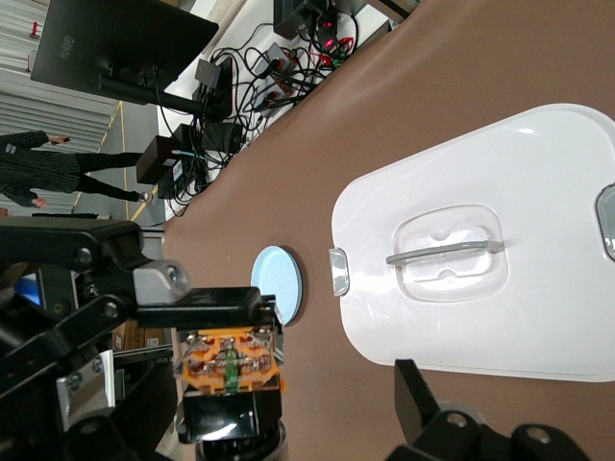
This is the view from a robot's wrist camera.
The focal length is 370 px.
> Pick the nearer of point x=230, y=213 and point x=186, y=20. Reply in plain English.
Looking at point x=230, y=213 and point x=186, y=20, what sits nearer the lens is point x=186, y=20.
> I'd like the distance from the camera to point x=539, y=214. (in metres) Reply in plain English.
Measured from the camera, point x=539, y=214 is 0.320 m away.
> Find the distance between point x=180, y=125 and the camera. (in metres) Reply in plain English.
The picture puts point x=180, y=125 at a depth of 1.205 m.
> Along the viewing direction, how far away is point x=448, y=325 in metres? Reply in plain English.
The range from the camera to point x=448, y=325 is 0.382 m.
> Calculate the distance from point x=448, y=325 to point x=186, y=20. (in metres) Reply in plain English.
Point x=448, y=325 and point x=186, y=20 sit about 0.853 m from each other.
